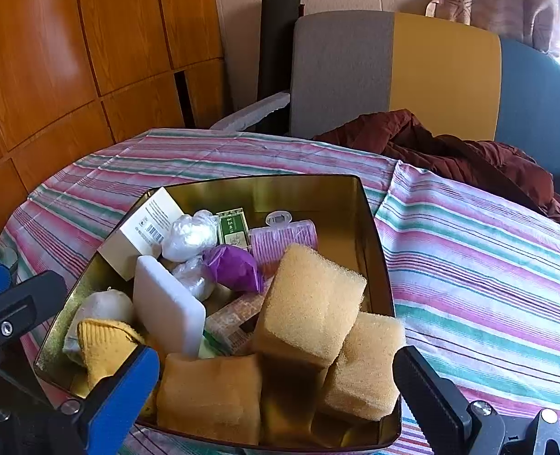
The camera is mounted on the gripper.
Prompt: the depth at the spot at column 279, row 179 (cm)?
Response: 33.2 centimeters

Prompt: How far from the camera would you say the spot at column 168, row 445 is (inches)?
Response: 5.7 inches

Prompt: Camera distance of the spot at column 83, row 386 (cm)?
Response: 18.2 centimeters

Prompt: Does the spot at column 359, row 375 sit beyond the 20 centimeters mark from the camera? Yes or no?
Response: no

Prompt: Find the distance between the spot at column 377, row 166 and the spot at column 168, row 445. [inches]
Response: 18.1 inches

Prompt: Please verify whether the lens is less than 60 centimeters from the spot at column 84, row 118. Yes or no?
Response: no

